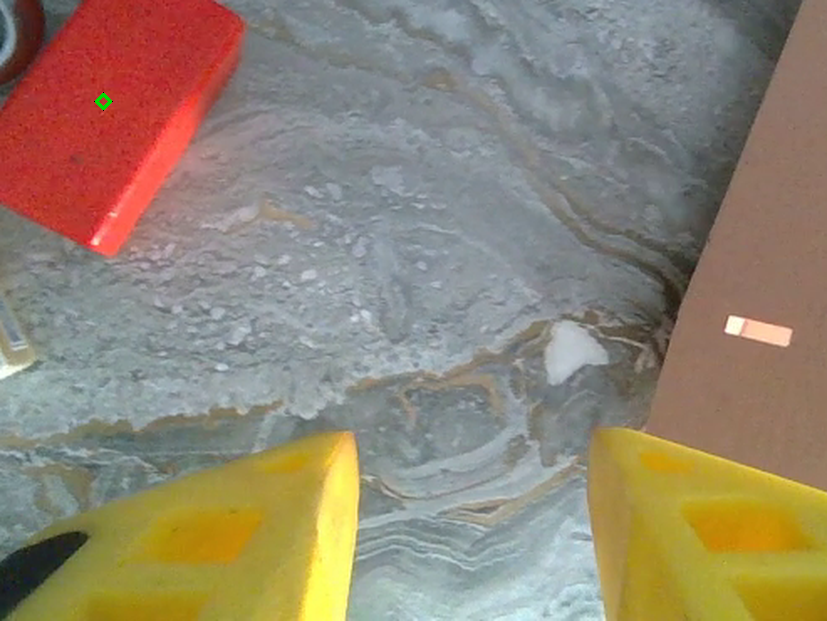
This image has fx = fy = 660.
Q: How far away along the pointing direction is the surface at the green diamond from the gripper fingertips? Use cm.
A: 6.3 centimeters.
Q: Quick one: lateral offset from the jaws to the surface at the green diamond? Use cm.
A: 7.6 centimeters to the left.
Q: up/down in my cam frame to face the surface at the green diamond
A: Up.
